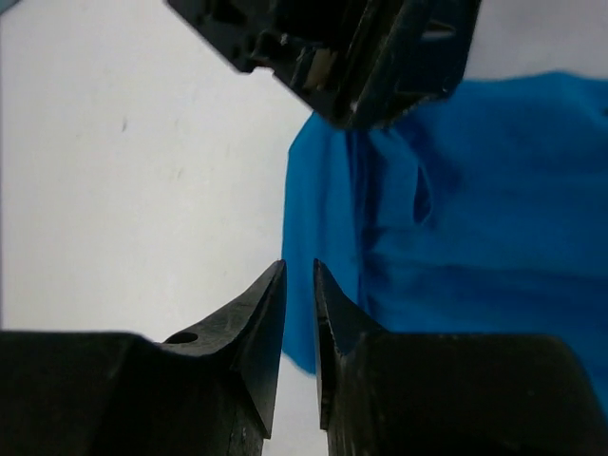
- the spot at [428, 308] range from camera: 20.3 cm
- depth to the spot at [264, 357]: 8.9 cm
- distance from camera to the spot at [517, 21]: 18.3 cm
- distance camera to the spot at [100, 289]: 36.2 cm
